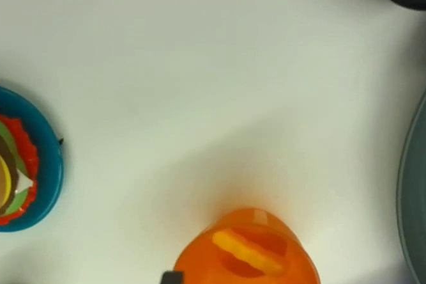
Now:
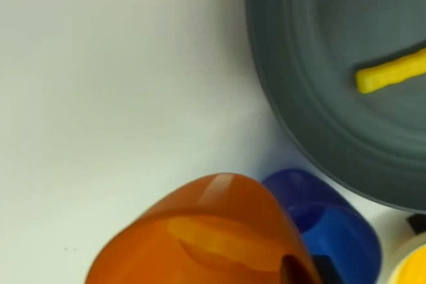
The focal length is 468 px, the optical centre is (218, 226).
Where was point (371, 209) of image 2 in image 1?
out of view
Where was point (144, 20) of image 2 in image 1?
[293, 186]
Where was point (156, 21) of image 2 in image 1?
[303, 187]
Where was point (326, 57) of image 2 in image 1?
out of view
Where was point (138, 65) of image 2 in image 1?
[281, 221]
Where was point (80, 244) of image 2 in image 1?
out of view
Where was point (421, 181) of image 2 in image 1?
out of view
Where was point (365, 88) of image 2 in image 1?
out of view
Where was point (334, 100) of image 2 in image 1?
out of view
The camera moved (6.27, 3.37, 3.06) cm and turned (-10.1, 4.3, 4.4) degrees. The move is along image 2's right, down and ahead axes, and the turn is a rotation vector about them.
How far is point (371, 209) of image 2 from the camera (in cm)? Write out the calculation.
In image 1: out of view, so can't triangulate
Estimated depth: about 31.8 cm
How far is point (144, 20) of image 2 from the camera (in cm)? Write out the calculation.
In image 1: (293, 186)
Lens distortion: small
Corrected for the turn = (293, 186) rotated by (10.1, -4.3, -4.4) degrees = (253, 97)
Shift in x = 253 - 144 = 109 px
Pixels from centre = 253 - 218 = 35 px
Depth = (focal length * move right - pixels from centre * move ahead) / shift = (468 * 6.27 - 35 * 3.06) / 109 = (2934.36 - 107.1) / 109 = 2827.26 / 109 = 25.9 cm
